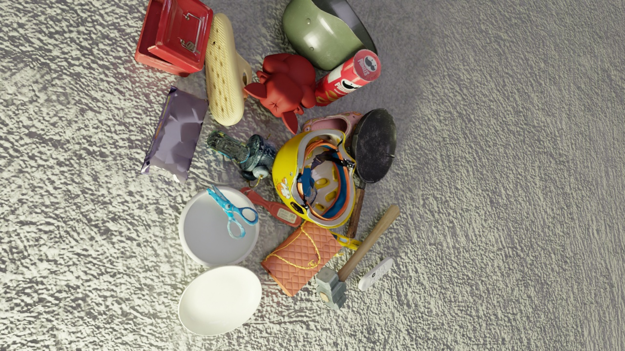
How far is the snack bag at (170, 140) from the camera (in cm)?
97.1
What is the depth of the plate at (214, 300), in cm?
96.6
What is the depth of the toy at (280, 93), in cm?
105.2
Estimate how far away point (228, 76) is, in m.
0.987
